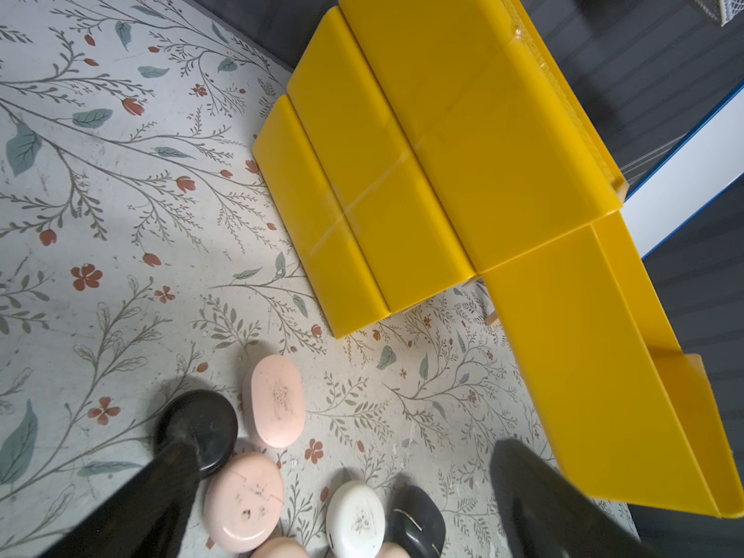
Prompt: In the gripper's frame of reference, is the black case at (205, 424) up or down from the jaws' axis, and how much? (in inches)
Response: down: 2.8 in

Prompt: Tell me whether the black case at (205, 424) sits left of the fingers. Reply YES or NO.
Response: YES

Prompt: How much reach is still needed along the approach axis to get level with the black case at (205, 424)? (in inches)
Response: 2.8 in

